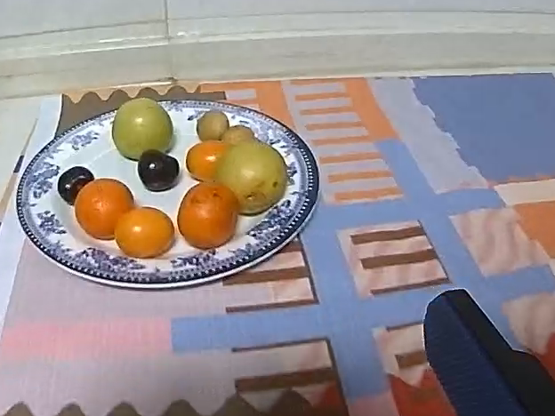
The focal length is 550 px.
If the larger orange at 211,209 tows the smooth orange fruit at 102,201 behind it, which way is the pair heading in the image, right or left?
right

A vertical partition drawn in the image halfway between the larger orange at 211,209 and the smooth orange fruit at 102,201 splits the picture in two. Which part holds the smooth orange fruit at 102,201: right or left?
left

